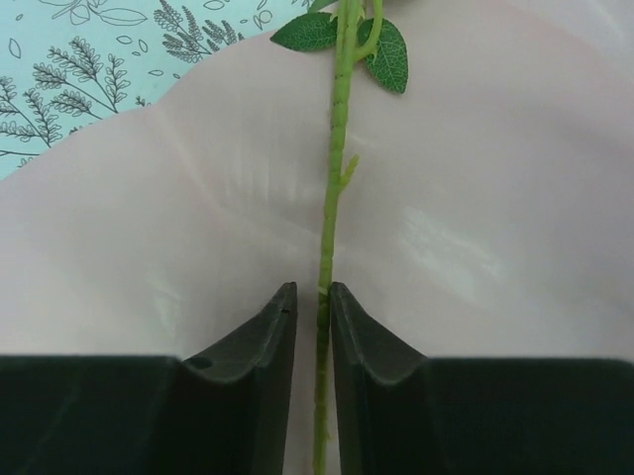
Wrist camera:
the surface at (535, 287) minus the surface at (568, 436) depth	0.123 m.
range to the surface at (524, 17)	0.170 m.
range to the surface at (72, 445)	0.030 m.
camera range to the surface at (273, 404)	0.083 m.
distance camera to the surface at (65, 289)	0.149 m.
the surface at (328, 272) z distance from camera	0.151 m.
